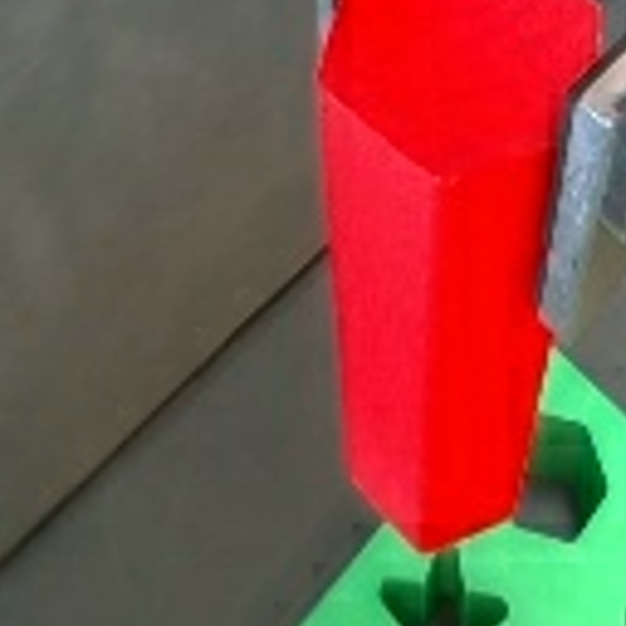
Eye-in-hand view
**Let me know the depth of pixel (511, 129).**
Roughly 5 in from the viewpoint.

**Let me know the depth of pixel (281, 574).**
Roughly 16 in from the viewpoint.

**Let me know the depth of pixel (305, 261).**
Roughly 19 in from the viewpoint.

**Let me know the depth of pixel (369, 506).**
Roughly 16 in from the viewpoint.

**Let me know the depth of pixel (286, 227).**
Roughly 19 in from the viewpoint.

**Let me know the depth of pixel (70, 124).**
Roughly 17 in from the viewpoint.

